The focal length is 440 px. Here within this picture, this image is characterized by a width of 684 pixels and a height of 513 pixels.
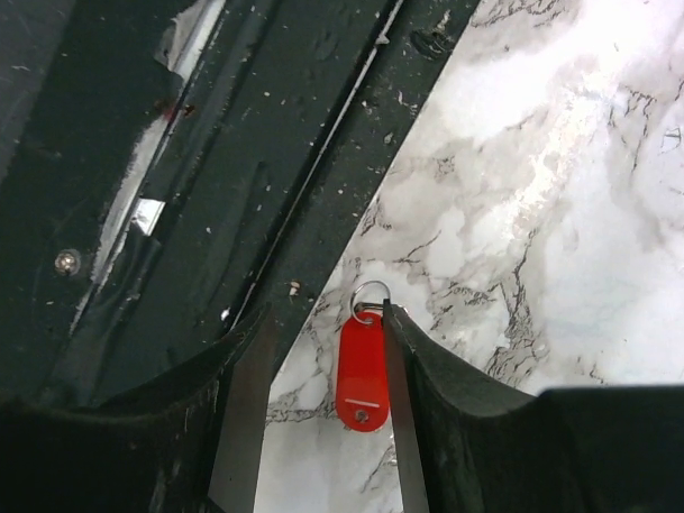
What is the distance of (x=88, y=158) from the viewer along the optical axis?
0.192m

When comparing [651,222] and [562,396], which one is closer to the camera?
[562,396]

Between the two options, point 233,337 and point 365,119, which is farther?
point 365,119

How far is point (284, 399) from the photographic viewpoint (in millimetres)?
186

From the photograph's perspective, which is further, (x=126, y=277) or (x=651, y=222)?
(x=126, y=277)

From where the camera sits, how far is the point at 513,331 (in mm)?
170

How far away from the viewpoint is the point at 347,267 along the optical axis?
17.9 cm

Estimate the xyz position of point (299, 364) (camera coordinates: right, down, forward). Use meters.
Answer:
(-0.018, 0.045, 0.184)

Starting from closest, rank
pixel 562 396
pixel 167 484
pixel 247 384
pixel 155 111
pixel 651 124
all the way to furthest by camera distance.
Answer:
pixel 562 396 < pixel 167 484 < pixel 247 384 < pixel 651 124 < pixel 155 111

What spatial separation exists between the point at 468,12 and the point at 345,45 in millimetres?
50

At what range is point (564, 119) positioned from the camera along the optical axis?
6.42 inches

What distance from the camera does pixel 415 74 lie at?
0.175 metres

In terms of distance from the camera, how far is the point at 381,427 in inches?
7.05

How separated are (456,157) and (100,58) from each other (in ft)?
0.515

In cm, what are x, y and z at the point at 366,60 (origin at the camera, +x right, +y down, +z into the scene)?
(1.0, -8.0, 17.9)

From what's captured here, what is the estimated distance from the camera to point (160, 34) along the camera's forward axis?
184 millimetres

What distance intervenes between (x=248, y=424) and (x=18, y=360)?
15.7cm

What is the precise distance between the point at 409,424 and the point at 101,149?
0.571ft

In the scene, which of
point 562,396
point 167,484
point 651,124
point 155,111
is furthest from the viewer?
point 155,111

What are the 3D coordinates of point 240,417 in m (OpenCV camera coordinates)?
(-0.023, 0.037, 0.101)

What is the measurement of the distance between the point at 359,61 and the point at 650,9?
107 millimetres

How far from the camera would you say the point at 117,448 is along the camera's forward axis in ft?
0.159

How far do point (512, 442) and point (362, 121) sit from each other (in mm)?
154
